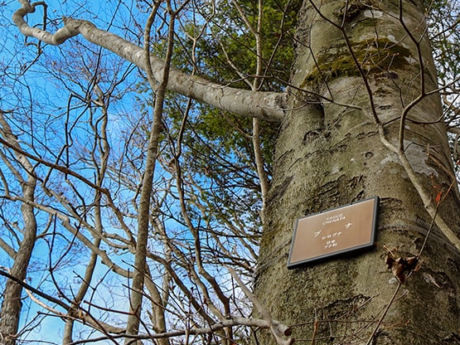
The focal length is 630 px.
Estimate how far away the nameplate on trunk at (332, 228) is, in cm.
178.3
